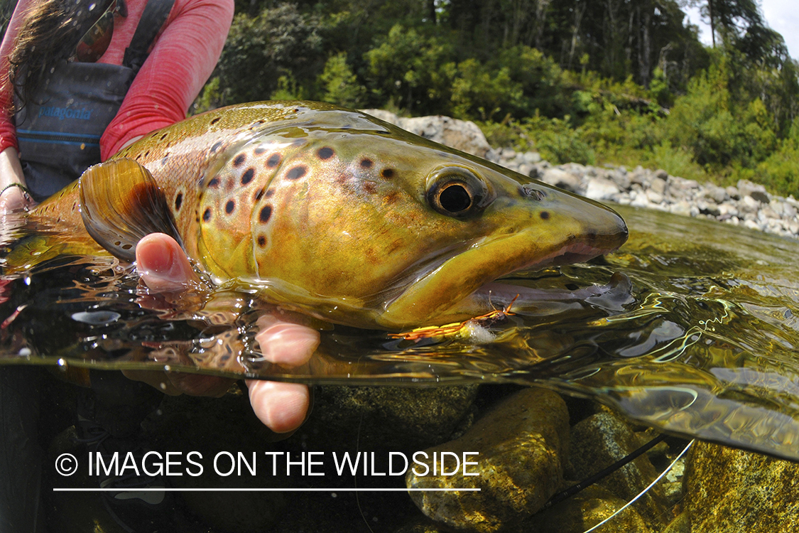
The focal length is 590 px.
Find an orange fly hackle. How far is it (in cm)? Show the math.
Position in the image: (455, 326)
Endpoints: (388, 335), (515, 313)
Size in pixels = √((515 − 388)² + (335 − 313)²) = 129 px
Real size ≈ 5.5 cm
Distance from the camera = focal length × real size ÷ size in pixels = 590 × 5.5 ÷ 129 = 25.2 cm
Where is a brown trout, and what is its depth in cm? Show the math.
Position in the image: (327, 212)
Endpoints: (45, 202), (620, 241)
Size in pixels = √((620 − 45)² + (241 − 202)²) = 576 px
Real size ≈ 24.8 cm
Distance from the camera = focal length × real size ÷ size in pixels = 590 × 24.8 ÷ 576 = 25.4 cm
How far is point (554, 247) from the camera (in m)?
0.24
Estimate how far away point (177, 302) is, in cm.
26.7
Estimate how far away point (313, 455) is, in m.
0.26
